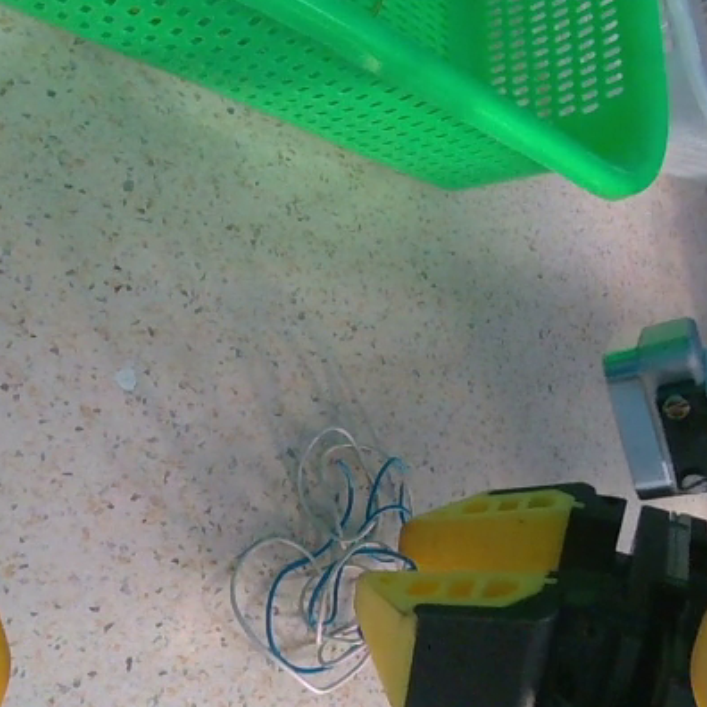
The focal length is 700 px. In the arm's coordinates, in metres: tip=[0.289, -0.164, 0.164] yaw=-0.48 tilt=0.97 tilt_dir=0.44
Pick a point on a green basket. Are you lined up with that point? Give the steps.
Green basket: at (525, 29)
Where the gripper would land if lowered straight down: (11, 592)
Error right in the image ≈ 0.217 m
Error up in the image ≈ 0.288 m
Image right, in the arm's axes = (cos(yaw), sin(yaw)) = (cos(-0.48), sin(-0.48)) = (0.887, -0.462)
Image up, in the arm's axes = (-sin(yaw), cos(yaw)) = (0.462, 0.887)
Move = error right × image right + error up × image up = 0.217 × (0.887, -0.462) + 0.288 × (0.462, 0.887) = (0.326, 0.155) m
New position = tip + move = (0.289, -0.164) + (0.326, 0.155) = (0.615, -0.009) m
Distance to move = √(0.326² + 0.155²) = 0.361 m
Lined up (within 0.02 m)? 0.361 ≥ 0.02, so no
